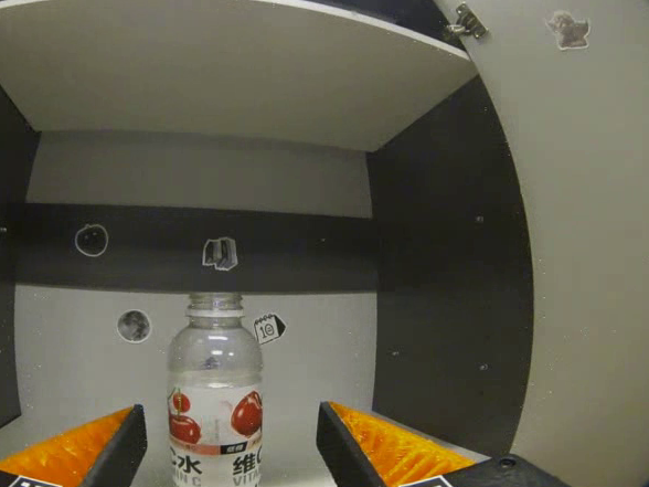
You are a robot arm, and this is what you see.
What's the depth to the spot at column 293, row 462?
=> 30.1 cm from the camera.
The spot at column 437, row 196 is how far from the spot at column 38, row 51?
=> Best guess: 42.9 cm.
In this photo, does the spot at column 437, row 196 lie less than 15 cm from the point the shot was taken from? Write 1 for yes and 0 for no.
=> 0
